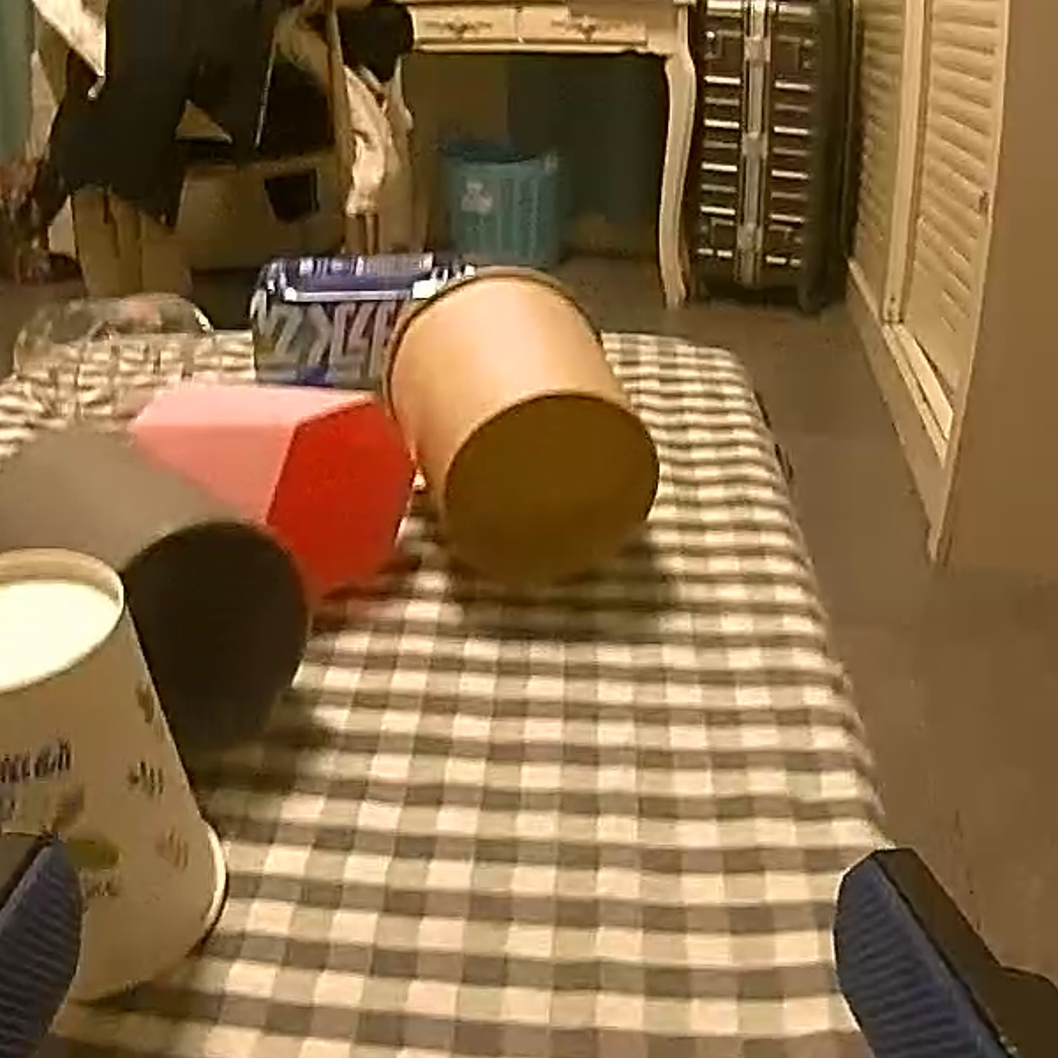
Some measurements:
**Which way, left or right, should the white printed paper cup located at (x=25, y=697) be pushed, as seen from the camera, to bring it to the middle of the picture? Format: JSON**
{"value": "right"}

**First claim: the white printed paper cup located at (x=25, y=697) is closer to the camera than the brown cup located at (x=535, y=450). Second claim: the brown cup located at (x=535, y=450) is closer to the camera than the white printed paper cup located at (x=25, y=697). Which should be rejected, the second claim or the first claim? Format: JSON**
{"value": "the second claim"}

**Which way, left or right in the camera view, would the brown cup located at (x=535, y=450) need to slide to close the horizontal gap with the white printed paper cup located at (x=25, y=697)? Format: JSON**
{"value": "left"}

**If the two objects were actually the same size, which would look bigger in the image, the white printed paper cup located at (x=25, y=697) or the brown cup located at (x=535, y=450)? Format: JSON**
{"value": "the white printed paper cup"}

